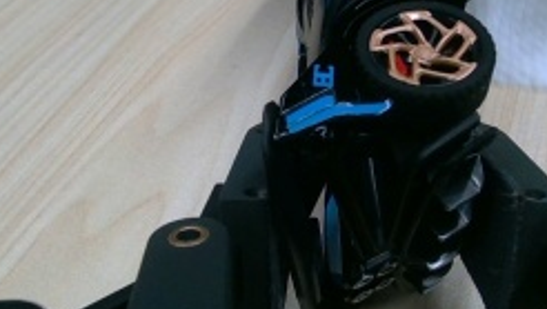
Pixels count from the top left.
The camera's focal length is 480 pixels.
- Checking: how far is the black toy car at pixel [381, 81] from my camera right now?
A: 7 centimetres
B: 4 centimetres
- A
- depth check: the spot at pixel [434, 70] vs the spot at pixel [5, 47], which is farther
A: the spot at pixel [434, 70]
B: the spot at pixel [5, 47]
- B
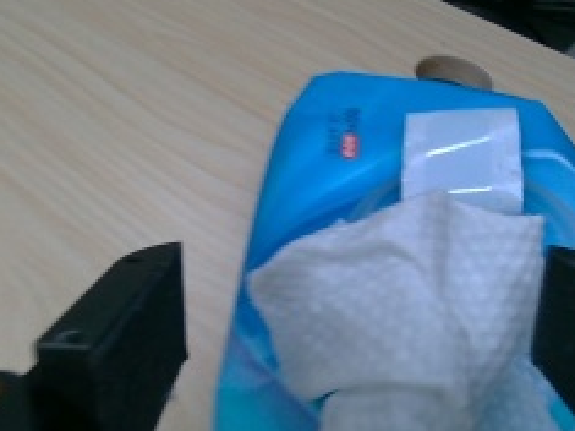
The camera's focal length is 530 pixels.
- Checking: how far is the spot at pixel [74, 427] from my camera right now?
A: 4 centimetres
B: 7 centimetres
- B
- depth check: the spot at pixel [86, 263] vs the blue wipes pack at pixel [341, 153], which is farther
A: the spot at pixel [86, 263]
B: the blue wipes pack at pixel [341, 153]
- A
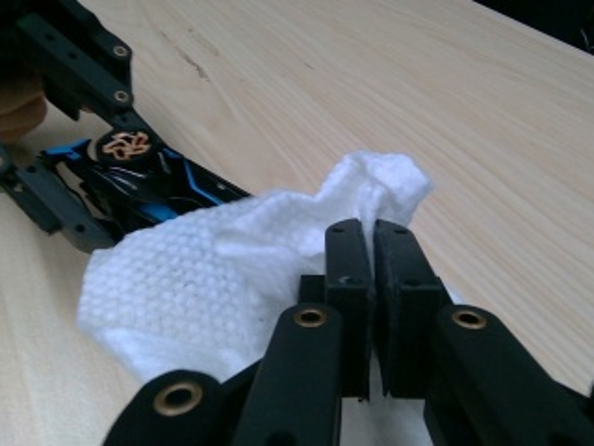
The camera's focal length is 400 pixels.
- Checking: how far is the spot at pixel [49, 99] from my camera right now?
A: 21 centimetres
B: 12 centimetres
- A
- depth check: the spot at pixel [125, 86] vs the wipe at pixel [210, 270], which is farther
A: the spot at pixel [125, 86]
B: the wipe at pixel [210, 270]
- A
